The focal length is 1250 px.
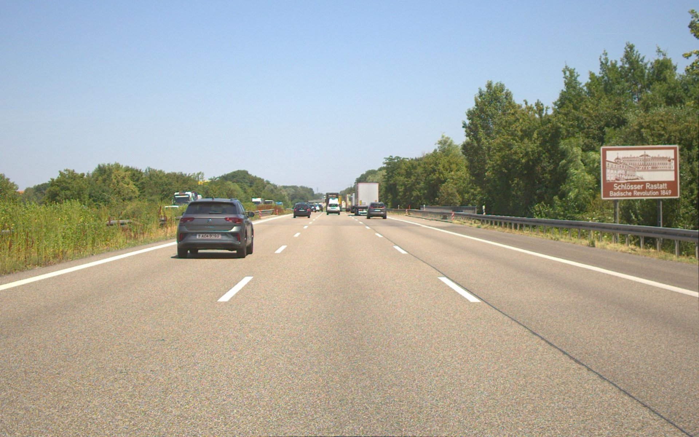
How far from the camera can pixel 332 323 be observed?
604 inches

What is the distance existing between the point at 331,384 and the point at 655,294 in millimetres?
11281

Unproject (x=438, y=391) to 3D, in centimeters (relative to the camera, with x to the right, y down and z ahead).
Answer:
(73, 141, 997)

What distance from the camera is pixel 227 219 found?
3008cm

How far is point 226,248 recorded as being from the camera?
98.8ft

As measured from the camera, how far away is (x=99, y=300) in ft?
60.3

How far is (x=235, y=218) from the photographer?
30.0 m

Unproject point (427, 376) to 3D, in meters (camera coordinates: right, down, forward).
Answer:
(0.70, 1.39, 10.74)

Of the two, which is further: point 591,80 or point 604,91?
point 591,80

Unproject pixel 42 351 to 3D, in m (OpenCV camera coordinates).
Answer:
(-3.02, 1.35, 12.35)

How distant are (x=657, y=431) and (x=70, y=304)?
11296 millimetres

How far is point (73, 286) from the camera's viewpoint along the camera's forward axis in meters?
21.3

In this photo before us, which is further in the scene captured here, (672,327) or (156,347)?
(672,327)

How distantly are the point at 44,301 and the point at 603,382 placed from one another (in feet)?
33.0

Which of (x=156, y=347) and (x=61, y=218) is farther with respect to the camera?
(x=61, y=218)

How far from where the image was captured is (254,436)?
7.94 m

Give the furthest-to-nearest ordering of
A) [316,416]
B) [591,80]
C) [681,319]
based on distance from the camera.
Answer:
[591,80], [681,319], [316,416]

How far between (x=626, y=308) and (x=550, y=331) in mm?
3549

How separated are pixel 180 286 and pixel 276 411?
12809 millimetres

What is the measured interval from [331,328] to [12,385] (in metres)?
5.21

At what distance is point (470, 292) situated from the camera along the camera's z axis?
20.1m

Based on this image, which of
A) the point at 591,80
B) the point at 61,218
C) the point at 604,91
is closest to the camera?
the point at 61,218

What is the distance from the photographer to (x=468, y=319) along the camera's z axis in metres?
15.9
